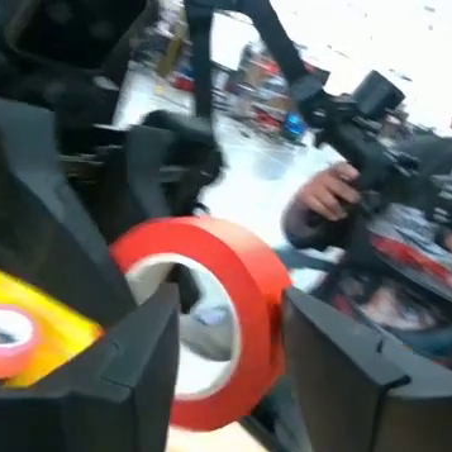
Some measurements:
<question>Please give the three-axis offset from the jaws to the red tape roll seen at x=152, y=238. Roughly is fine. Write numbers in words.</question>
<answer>left two centimetres, then up one centimetre, then forward two centimetres</answer>
